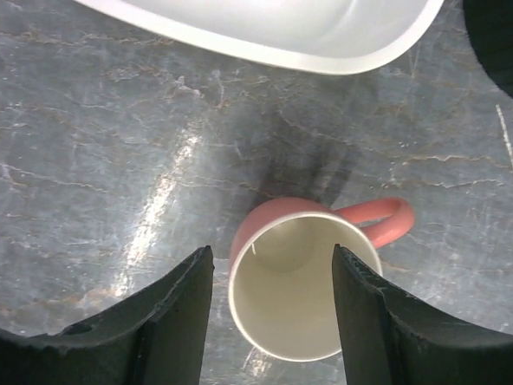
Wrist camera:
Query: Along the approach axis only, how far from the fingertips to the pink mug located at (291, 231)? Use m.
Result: 0.091
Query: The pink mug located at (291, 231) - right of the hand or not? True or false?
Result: True.
